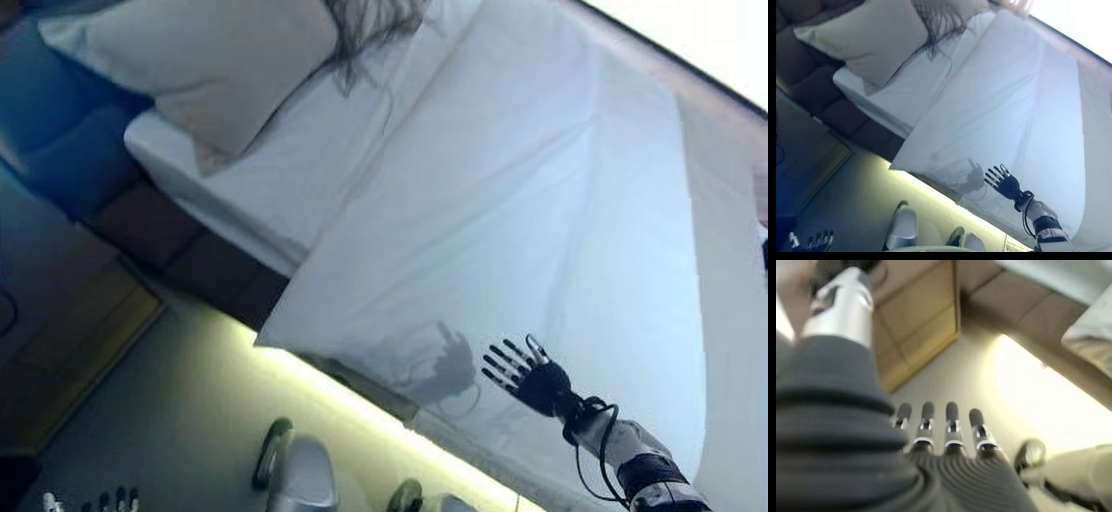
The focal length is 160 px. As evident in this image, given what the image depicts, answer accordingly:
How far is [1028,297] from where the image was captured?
52.0 cm

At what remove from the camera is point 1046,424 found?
0.543 meters

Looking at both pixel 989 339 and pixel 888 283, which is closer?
pixel 888 283

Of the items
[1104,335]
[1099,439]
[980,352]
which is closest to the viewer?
[1104,335]

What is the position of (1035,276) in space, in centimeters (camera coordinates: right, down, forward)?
(32.4, -31.6, 54.0)

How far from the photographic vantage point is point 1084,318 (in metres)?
0.346

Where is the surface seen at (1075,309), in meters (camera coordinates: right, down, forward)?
(0.392, -0.182, 0.468)

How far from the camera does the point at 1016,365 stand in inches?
25.14

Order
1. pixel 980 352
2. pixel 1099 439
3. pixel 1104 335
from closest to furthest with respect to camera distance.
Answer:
pixel 1104 335 < pixel 1099 439 < pixel 980 352

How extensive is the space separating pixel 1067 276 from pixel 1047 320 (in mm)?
140

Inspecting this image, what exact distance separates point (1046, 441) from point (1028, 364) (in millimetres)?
264

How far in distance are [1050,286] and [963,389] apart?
42.2 cm

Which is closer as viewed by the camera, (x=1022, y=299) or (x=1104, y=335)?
(x=1104, y=335)

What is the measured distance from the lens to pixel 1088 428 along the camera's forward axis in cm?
50.4

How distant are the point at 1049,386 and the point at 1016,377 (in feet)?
0.341

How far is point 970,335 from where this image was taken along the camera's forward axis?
730mm

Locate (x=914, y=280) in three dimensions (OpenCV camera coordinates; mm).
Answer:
(-51, -255, 448)

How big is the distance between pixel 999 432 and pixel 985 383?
0.181m

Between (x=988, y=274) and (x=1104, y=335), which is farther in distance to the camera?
(x=988, y=274)

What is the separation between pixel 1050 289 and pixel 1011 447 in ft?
1.642

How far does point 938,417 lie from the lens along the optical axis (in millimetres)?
618

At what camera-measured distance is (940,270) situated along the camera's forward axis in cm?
47.7

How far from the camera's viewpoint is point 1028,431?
0.547 metres
